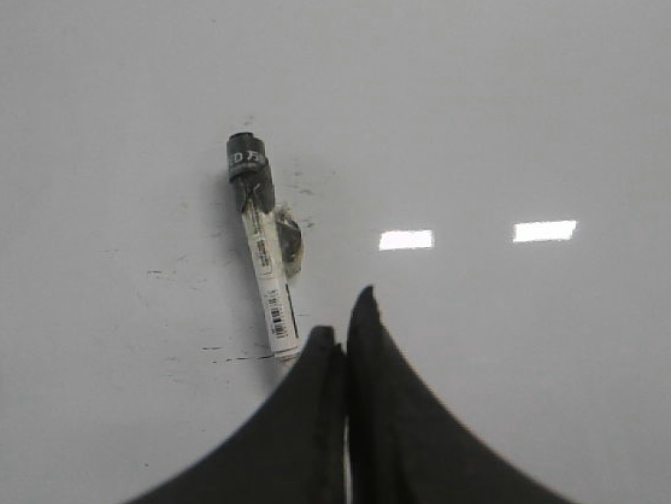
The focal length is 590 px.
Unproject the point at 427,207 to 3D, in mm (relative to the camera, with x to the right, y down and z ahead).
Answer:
(52, -25, 331)

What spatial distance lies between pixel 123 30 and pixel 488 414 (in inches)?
11.63

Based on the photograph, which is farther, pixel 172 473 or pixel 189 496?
pixel 172 473

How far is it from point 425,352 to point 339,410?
225 millimetres

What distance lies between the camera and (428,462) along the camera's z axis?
0.235 feet

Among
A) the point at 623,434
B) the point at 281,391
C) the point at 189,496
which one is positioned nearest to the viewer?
the point at 189,496

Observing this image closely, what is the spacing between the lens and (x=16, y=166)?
332 millimetres

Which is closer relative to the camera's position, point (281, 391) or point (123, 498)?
point (281, 391)

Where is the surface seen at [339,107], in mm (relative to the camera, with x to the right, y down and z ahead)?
(2, -83, 336)

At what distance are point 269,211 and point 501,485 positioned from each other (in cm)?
24.7

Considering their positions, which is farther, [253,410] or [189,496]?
[253,410]

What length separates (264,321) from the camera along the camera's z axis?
1.056 feet

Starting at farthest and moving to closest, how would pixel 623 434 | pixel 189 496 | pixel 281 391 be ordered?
pixel 623 434 → pixel 281 391 → pixel 189 496

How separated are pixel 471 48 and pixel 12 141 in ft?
0.865

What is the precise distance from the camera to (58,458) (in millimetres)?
318

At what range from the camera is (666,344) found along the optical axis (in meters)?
0.317

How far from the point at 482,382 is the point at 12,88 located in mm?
307

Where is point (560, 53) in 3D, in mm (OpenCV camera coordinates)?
(130, -114, 335)

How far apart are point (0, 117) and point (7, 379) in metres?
0.143

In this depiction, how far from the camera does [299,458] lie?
73 millimetres

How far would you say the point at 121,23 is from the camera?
0.340 metres

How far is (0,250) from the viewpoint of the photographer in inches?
12.93

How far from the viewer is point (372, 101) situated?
33.6 cm
